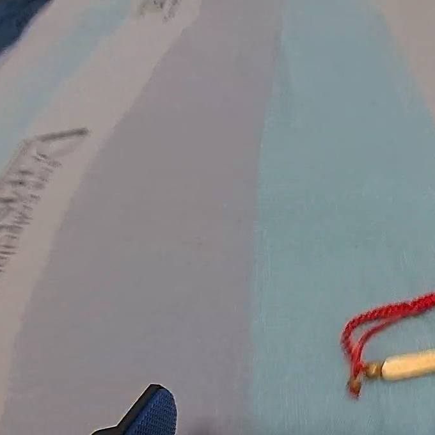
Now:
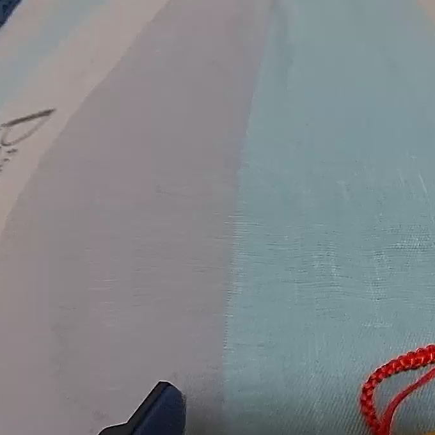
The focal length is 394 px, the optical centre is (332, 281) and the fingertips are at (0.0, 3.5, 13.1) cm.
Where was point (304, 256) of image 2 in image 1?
[303, 247]
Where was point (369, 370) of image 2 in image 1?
[347, 320]
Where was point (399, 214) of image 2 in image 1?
[371, 218]
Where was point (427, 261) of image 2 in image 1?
[390, 249]
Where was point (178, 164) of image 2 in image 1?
[206, 182]
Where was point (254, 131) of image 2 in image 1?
[264, 158]
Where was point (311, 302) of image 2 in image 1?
[308, 277]
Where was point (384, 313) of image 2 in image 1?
[359, 283]
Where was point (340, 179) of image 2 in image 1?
[331, 194]
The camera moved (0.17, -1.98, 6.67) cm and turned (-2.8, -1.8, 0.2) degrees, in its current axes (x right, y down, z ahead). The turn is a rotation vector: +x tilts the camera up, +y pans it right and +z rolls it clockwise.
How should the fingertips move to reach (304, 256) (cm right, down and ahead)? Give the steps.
Same point in image 1: (303, 247)
Lens distortion: small
Without the rotation = (303, 247) rotated by (2.8, 1.8, -0.2) degrees = (315, 228)
Disparity in y = 228 - 256 = -28 px
Pixels from centre = 228 - 281 = -53 px
Depth = (focal length * move down - pixels from centre * move ahead) / disparity = (394 * (-1.98) - (-53) * 6.67) / (-28) = (-780.12 - (-353.51)) / (-28) = -426.61 / (-28) = 15.2 cm
Right of the camera = (x - centre x) * depth / focal length = (304 - 332) * 15.2 / 394 = -1.1 cm
Down from the camera = (y - centre y) * depth / focal length = (256 - 281) * 15.2 / 394 = -1.0 cm
From the fingertips = (right, down, depth) - fingertips = (-1.1, -1.0, 15.2) - (0.0, 3.5, 13.1) = (-1.1, -4.5, 2.1) cm
Would closing now pinch that exact spot? no
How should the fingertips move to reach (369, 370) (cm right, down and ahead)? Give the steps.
Same point in image 1: (347, 320)
Lens distortion: small
Without the rotation = (347, 320) rotated by (2.8, 1.8, -0.2) degrees = (359, 301)
Disparity in y = 301 - 370 = -69 px
Pixels from centre = 301 - 281 = 20 px
Depth = (focal length * move down - pixels from centre * move ahead) / disparity = (394 * (-1.98) - 20 * 6.67) / (-69) = (-780.12 - 133.4) / (-69) = -913.52 / (-69) = 13.2 cm
Right of the camera = (x - centre x) * depth / focal length = (369 - 332) * 13.2 / 394 = 1.2 cm
Down from the camera = (y - centre y) * depth / focal length = (370 - 281) * 13.2 / 394 = 3.0 cm
From the fingertips = (right, down, depth) - fingertips = (1.2, 3.0, 13.2) - (0.0, 3.5, 13.1) = (1.2, -0.5, 0.1) cm
Would closing now pinch that exact spot? yes
